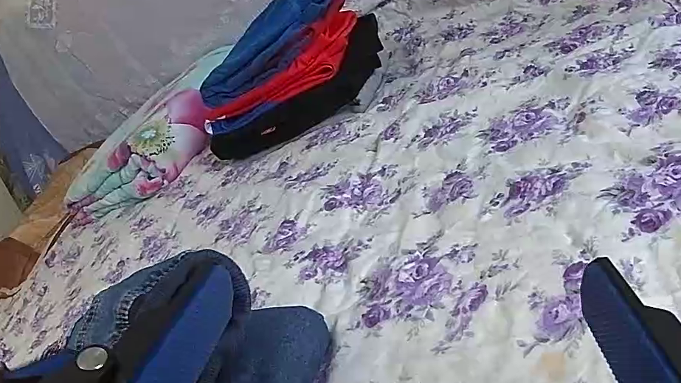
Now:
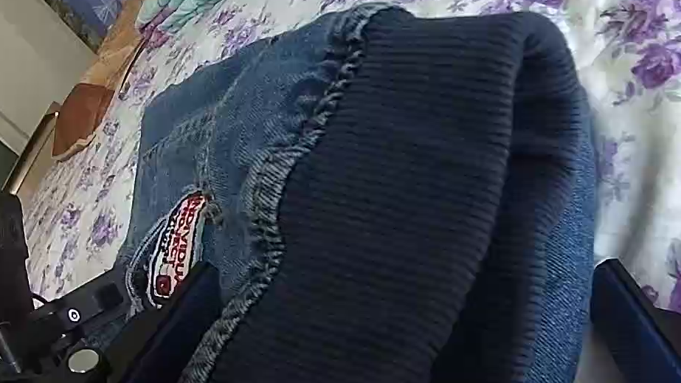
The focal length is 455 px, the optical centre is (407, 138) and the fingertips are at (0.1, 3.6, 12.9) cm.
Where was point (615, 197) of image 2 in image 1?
[335, 375]
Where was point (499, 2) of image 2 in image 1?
[311, 266]
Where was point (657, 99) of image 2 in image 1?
[368, 334]
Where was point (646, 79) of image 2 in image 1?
[367, 322]
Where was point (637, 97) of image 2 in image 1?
[359, 329]
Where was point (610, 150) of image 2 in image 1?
[336, 350]
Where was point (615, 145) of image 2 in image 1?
[339, 348]
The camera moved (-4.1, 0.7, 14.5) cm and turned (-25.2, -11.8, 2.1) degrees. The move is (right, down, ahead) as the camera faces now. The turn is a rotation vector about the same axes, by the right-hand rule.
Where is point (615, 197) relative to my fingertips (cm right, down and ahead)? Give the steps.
Match in image 1: (335, 375)
Lens distortion: too large to triangulate
Depth ≈ 11.0 cm
Right of the camera ≈ 5.5 cm
Down from the camera ≈ 1.6 cm
Offset = (right, down, depth) - fingertips = (5.5, 1.6, 11.0) - (0.1, 3.6, 12.9) = (5.4, -2.0, -1.9) cm
Would closing now pinch that exact spot? no
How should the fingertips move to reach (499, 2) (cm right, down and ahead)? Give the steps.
Match in image 1: (311, 266)
Lens distortion: too large to triangulate
Depth ≈ 19.4 cm
Right of the camera ≈ 4.1 cm
Down from the camera ≈ -6.1 cm
Offset = (right, down, depth) - fingertips = (4.1, -6.1, 19.4) - (0.1, 3.6, 12.9) = (4.0, -9.7, 6.5) cm
Would closing now pinch that exact spot? no
